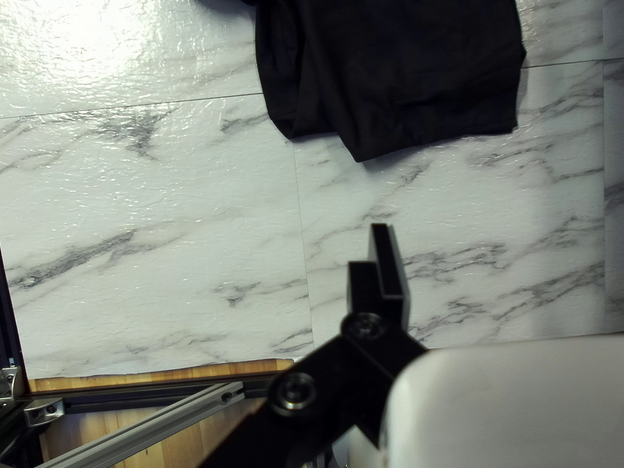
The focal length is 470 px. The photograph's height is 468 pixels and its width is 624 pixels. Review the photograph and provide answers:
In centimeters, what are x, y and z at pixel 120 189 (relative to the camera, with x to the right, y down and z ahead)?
(-19.0, -4.4, 47.3)

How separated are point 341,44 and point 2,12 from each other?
32.0 cm

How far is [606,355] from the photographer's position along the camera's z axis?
0.075m

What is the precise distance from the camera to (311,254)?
18.89 inches

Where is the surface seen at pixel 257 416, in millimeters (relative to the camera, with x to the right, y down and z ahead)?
(-11, 37, 95)

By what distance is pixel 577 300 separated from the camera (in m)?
0.481

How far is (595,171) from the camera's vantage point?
46.0 centimetres

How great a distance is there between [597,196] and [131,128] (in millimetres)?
469

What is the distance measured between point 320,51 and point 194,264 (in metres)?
0.242

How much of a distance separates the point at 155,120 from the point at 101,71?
0.067m

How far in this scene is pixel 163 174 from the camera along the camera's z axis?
47.0cm

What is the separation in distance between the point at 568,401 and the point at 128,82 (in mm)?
476

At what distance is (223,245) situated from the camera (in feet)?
1.575

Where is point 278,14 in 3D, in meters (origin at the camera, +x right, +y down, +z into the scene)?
(-0.031, -0.201, 0.431)

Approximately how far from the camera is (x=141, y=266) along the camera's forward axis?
0.485 meters

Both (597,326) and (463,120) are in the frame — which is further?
(597,326)

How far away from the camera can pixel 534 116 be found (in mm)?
454

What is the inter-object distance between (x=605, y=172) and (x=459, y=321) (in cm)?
20.8

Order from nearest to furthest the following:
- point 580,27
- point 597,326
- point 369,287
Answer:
point 369,287 < point 580,27 < point 597,326

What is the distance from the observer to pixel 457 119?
455 millimetres

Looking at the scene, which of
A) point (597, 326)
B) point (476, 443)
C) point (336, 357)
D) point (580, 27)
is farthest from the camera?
point (597, 326)

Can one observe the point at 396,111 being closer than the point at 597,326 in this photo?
Yes

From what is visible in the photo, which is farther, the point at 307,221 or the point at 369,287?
the point at 307,221
